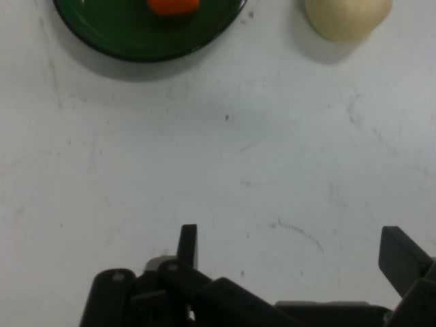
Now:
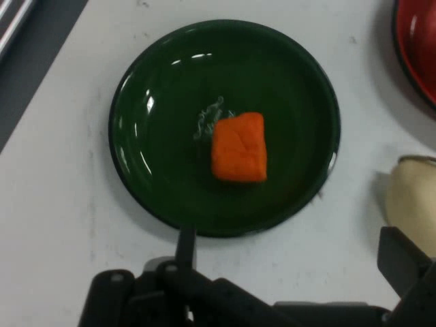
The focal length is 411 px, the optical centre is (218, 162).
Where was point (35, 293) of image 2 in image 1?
[17, 144]
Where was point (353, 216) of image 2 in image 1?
[281, 26]
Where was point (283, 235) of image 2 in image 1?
[222, 55]
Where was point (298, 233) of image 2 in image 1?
[235, 50]
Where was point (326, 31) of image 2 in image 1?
out of view
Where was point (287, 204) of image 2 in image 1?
[219, 23]
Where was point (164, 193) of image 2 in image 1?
[110, 38]
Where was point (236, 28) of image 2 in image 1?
out of view
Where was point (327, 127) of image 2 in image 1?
out of view
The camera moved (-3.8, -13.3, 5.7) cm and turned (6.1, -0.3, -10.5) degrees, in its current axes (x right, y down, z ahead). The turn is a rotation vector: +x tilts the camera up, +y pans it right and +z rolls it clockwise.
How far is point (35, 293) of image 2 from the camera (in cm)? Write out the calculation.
Match in image 1: (17, 144)
Lens distortion: small
Corrected for the turn = (17, 144) rotated by (-6.1, 0.3, 10.5) degrees = (23, 152)
Parallax in y = 152 - 293 = -141 px
Pixels from centre = 152 - 162 = -10 px
Depth = (focal length * move down - pixels from centre * move ahead) / parallax = (411 * (-13.3) - (-10) * 5.7) / (-141) = (-5466.3 - (-57)) / (-141) = -5409.3 / (-141) = 38.4 cm
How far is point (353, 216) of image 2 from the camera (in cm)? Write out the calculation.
Match in image 1: (281, 26)
Lens distortion: small
Corrected for the turn = (281, 26) rotated by (-6.1, 0.3, 10.5) degrees = (301, 86)
Parallax in y = 86 - 216 = -130 px
Pixels from centre = 86 - 162 = -76 px
Depth = (focal length * move down - pixels from centre * move ahead) / parallax = (411 * (-13.3) - (-76) * 5.7) / (-130) = (-5466.3 - (-433.2)) / (-130) = -5033.1 / (-130) = 38.7 cm
